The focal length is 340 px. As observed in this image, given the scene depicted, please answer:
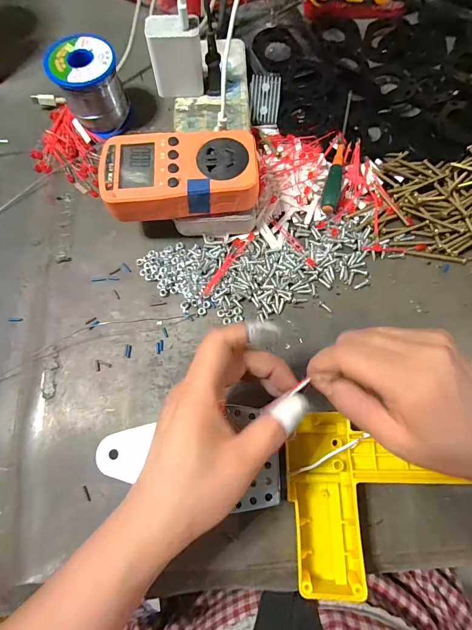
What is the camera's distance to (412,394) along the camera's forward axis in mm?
167

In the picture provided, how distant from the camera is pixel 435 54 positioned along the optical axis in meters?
0.39

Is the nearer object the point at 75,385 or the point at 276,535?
the point at 276,535

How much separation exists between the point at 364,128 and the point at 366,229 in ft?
0.37

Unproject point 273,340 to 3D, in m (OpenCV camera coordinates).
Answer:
(0.023, 0.015, 0.202)

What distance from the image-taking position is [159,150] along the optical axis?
10.87 inches

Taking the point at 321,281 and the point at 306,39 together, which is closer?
the point at 321,281

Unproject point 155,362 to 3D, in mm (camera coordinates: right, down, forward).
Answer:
(-69, 40, 289)

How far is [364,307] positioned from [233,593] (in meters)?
0.27

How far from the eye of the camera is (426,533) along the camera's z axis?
0.25m

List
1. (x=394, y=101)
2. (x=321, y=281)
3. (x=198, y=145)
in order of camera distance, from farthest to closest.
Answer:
(x=394, y=101) > (x=321, y=281) > (x=198, y=145)

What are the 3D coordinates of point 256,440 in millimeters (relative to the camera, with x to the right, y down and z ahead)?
(11, 68, 184)

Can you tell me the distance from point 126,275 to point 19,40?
34.7 cm

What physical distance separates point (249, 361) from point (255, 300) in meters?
0.10

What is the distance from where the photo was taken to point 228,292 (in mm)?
303

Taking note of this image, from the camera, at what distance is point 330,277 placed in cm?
31.0

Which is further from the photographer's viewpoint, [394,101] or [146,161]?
[394,101]

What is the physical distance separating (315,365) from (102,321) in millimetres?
196

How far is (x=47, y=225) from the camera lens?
329mm

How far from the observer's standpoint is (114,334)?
0.30 meters

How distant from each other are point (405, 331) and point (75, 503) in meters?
0.26

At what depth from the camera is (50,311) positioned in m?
0.30

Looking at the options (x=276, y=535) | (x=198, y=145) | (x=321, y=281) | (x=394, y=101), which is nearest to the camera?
(x=276, y=535)
